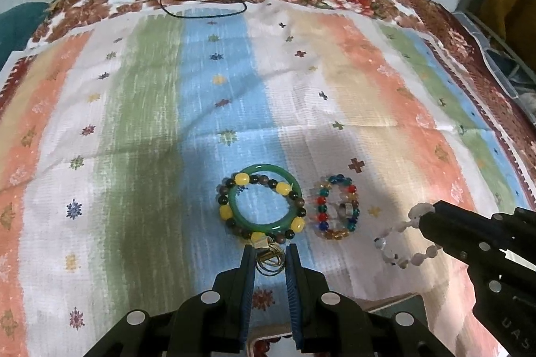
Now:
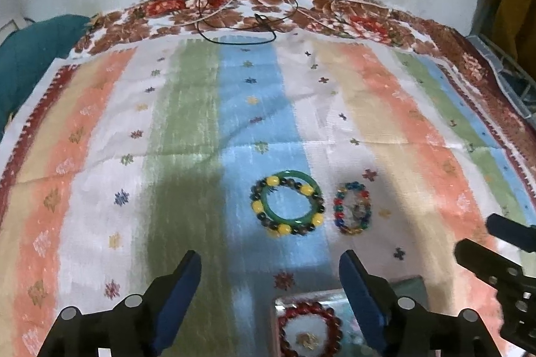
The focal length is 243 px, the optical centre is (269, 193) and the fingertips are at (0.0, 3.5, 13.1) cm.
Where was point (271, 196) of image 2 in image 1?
[242, 197]
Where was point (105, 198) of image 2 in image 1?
[56, 211]
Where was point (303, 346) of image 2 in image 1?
out of view
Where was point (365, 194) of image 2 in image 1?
[352, 189]
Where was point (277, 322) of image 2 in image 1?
[254, 348]
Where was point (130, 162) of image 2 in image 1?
[80, 166]
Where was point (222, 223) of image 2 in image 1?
[186, 235]
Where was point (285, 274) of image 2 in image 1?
[263, 291]
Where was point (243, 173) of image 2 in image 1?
[207, 171]
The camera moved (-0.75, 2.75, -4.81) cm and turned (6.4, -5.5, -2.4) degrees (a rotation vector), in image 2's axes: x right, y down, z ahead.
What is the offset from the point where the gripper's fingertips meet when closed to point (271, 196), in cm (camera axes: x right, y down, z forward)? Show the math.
Same point in image 1: (242, 197)
Lens distortion: small
Corrected for the turn = (242, 197) rotated by (-6.4, 5.5, 2.4) degrees = (265, 224)
Shift in y = 224 - 196 = 28 px
Pixels from centre = 224 - 193 = 31 px
Depth = (focal length × move down - pixels from centre × move ahead) / shift = (243 × 2.75 - 31 × (-4.81)) / 28 = (668.25 - (-149.11)) / 28 = 817.36 / 28 = 29.2 cm
Right of the camera = (x - centre x) × depth / focal length = (271 - 269) × 29.2 / 243 = 0.2 cm
Down from the camera = (y - centre y) × depth / focal length = (196 - 193) × 29.2 / 243 = 0.4 cm
From the fingertips = (right, down, depth) - fingertips = (0.2, 0.4, 29.2) - (0.0, 3.5, 13.1) = (0.2, -3.1, 16.1) cm
If I closed now, would that point be between the fingertips? no
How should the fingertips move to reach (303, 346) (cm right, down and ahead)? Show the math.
Same point in image 1: out of view, so can't triangulate
Depth by eye ≈ 20.0 cm
Right of the camera ≈ 3.2 cm
Down from the camera ≈ 14.8 cm
From the fingertips = (right, down, depth) - fingertips = (3.2, 14.8, 20.0) - (0.0, 3.5, 13.1) = (3.2, 11.3, 6.9) cm
If I closed now, would that point be between the fingertips? no
